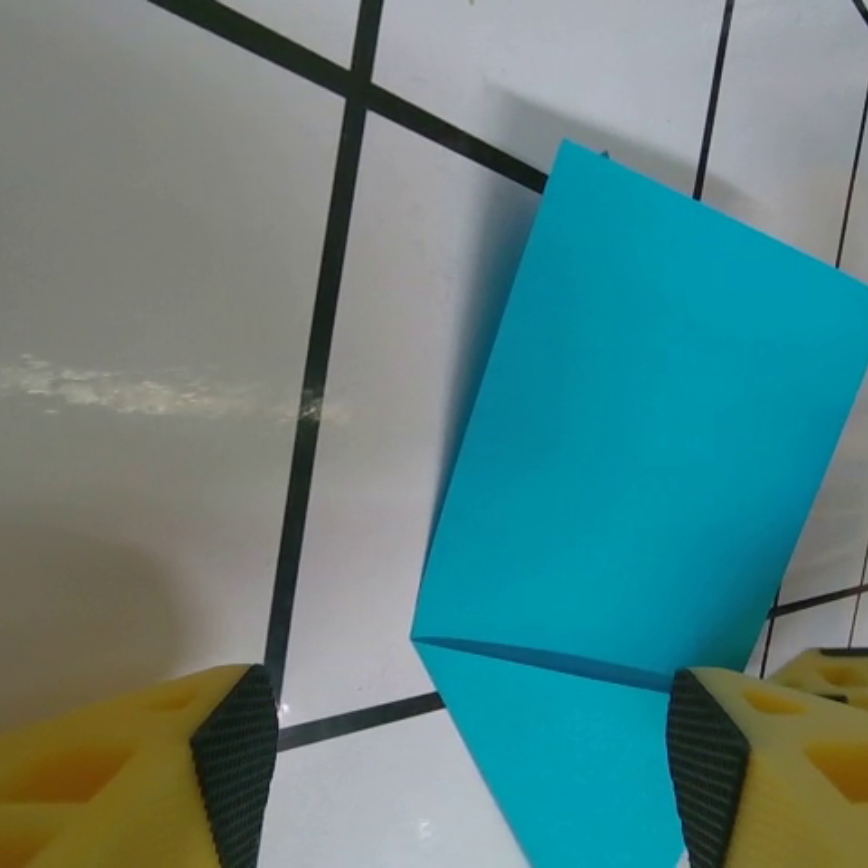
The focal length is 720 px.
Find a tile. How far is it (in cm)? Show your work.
Location: (438, 234)
Opposite edges: (361, 705), (453, 154)
Size in pixels = sqrt((453 - 361)^2 + (705 - 154)^2) = 559 px
Actual size ≈ 9.5 cm
Depth = focal length * actual size / size in pixels = 720 * 9.5 / 559 = 12.2 cm
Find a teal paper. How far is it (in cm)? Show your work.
Location: (679, 360)
Opposite edges: (501, 807), (728, 220)
Size in pixels = sqrt((728 - 501)^2 + (807 - 220)^2) = 629 px
Actual size ≈ 13.0 cm
Depth = focal length * actual size / size in pixels = 720 * 13.0 / 629 = 14.9 cm
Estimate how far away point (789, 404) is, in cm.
15.5
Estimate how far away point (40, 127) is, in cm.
7.8
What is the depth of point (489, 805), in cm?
15.3
